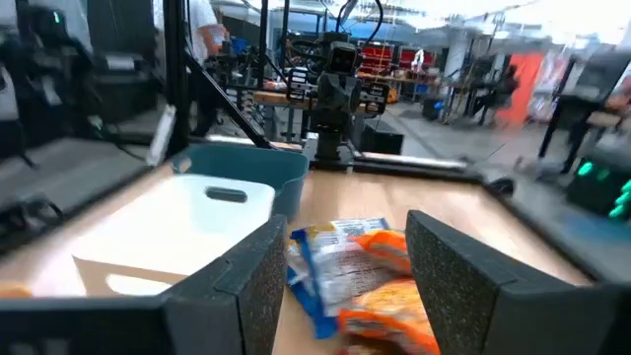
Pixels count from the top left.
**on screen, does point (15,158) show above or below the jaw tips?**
above

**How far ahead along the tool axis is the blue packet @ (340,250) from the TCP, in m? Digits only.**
0.173

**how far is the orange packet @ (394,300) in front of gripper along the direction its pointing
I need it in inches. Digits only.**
4.5

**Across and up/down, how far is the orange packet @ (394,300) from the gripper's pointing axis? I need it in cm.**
right: 5.5, then down: 13.0

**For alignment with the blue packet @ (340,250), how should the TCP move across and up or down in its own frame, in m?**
right: 0.015, then down: 0.123

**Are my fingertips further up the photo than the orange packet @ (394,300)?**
yes

